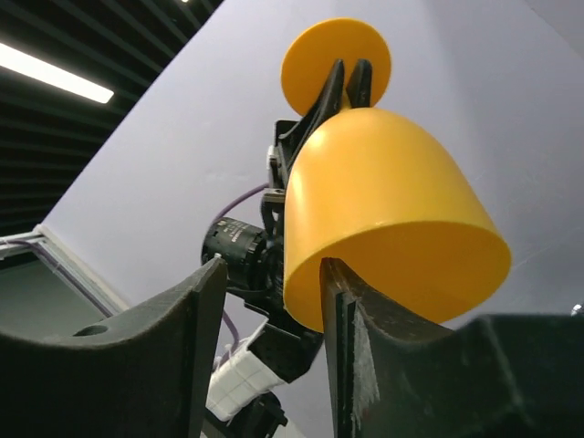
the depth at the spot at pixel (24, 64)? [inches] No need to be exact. 70 in
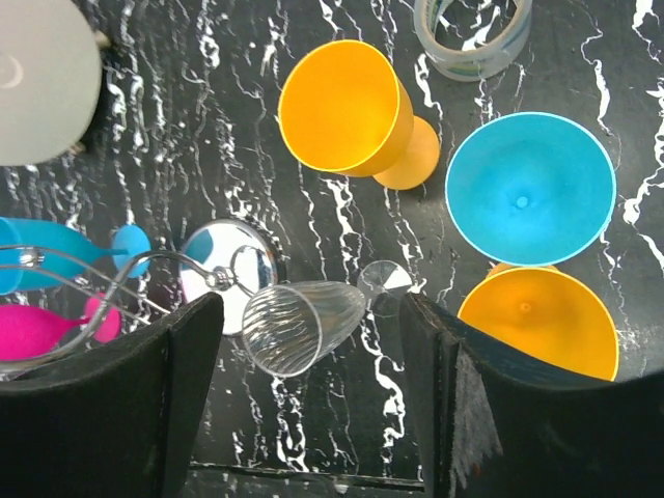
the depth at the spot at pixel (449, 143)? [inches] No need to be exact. 15 in
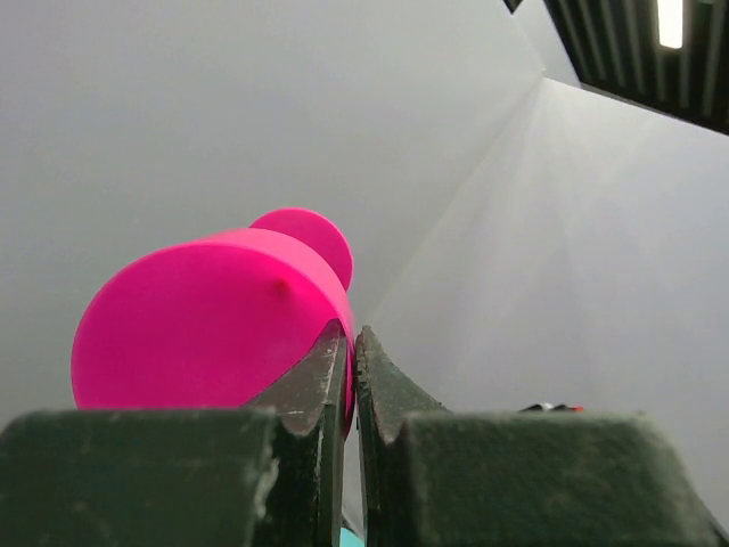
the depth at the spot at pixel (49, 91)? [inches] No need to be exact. 17 in
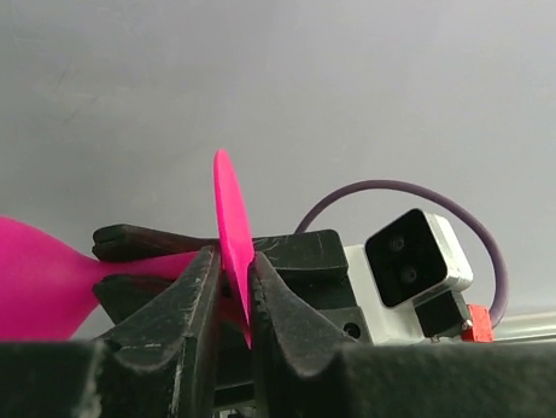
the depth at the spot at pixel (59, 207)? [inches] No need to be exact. 25 in
